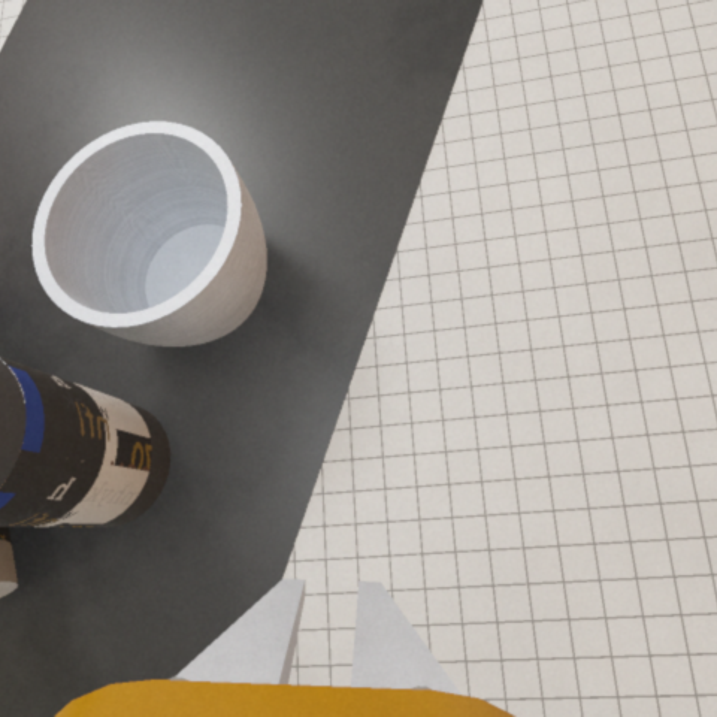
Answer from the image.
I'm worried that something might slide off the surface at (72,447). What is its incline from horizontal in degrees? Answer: 90 degrees
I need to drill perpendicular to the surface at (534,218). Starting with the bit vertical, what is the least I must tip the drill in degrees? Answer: 0 degrees
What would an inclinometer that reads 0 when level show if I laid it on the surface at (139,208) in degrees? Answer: 77 degrees
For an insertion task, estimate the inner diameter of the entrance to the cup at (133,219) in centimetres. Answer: 6.8 cm
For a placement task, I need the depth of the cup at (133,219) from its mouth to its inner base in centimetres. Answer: 5.2 cm
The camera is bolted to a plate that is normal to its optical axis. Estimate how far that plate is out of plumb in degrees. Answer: 71 degrees
